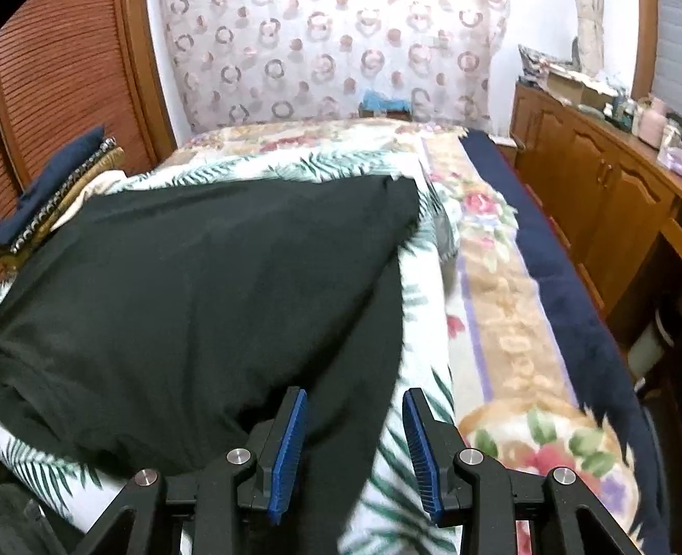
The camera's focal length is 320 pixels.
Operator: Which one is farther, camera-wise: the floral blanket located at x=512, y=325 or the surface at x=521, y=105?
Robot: the surface at x=521, y=105
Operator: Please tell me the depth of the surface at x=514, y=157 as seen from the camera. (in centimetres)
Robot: roughly 183.5 cm
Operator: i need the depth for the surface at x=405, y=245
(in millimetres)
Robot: roughly 256 mm
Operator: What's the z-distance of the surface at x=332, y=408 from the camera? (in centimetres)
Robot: roughly 15.2 cm
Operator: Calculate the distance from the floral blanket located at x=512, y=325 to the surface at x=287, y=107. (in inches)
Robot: roughly 80.4 in
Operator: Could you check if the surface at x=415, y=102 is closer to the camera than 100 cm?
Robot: no
